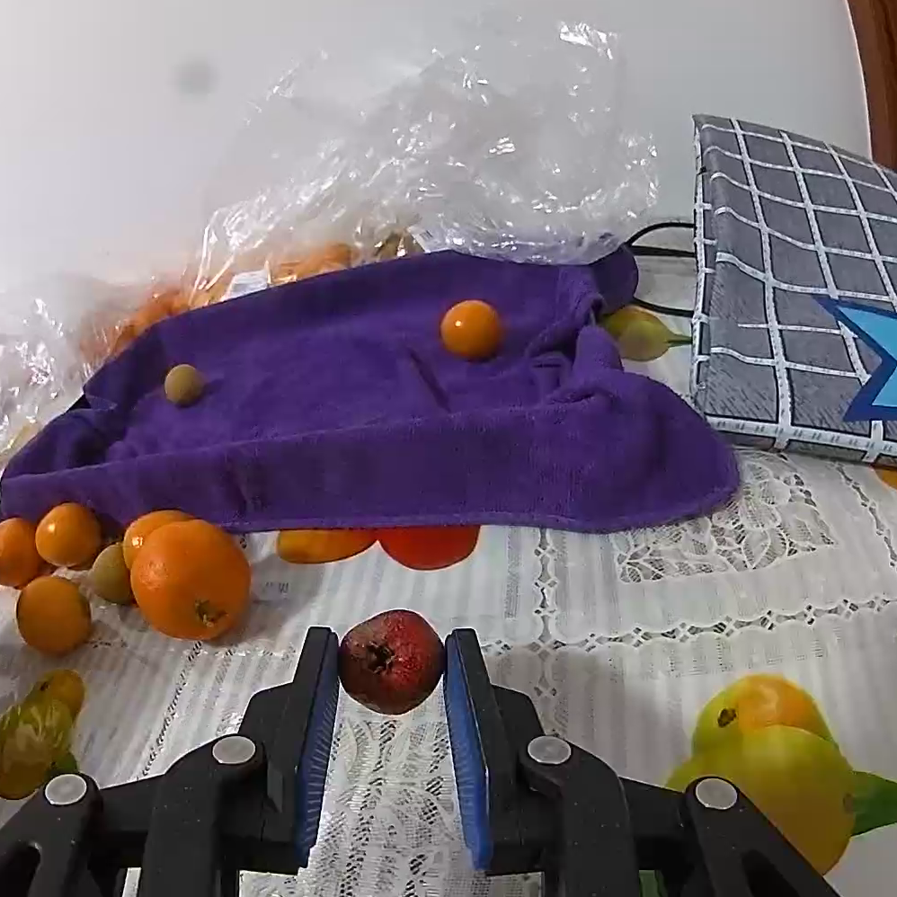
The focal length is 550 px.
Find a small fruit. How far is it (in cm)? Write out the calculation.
Position in the image: (392, 656)
Opposite edges: (369, 618), (414, 707)
Span in pixels = √((414 - 369)² + (707 - 618)²) = 100 px
Real span ≈ 2.1 cm
Depth = focal length × real span / span in pixels = 550 × 2.1 / 100 = 11.6 cm
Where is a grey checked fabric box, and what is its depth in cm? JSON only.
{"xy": [796, 218], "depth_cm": 23.5}
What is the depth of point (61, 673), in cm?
19.6
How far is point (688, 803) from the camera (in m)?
0.06
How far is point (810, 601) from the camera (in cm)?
12.9
